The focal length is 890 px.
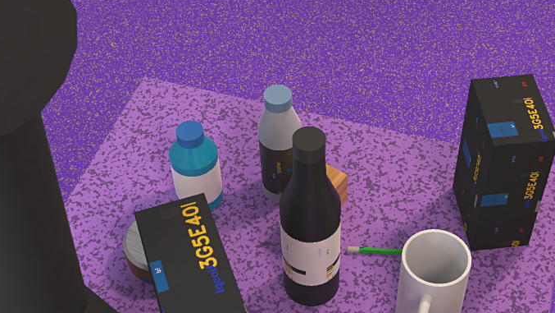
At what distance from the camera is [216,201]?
1.03m

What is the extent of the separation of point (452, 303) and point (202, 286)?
0.26m

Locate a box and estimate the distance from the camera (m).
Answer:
(503, 161), 0.866 m

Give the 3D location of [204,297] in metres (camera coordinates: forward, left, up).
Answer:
(0.727, 0.059, -0.115)

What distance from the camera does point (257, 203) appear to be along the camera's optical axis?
40.79 inches

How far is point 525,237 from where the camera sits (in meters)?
0.97

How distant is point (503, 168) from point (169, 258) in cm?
34.6

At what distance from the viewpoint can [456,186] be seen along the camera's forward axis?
102.0cm

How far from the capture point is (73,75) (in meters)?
2.12

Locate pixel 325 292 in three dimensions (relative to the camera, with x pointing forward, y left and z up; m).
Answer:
(0.928, -0.050, -0.142)

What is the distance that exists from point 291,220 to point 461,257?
174mm

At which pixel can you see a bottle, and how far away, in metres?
(196, 164), 0.969 metres

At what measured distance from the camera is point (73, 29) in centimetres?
53.7

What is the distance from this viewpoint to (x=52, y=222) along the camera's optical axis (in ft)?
2.11

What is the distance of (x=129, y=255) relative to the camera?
3.129 ft
